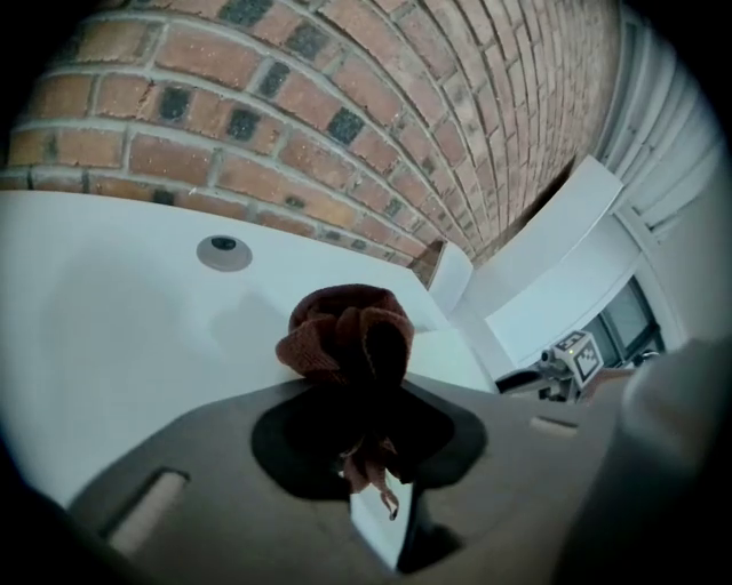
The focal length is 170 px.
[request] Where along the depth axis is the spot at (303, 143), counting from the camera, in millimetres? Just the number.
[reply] 172
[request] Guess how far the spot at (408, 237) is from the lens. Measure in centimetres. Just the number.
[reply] 44.6
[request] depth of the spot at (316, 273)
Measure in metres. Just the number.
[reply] 0.233
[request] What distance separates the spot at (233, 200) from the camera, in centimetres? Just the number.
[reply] 18.4
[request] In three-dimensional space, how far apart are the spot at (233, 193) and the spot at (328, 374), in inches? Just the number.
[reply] 9.8
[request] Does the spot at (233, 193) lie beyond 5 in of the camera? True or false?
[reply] True.
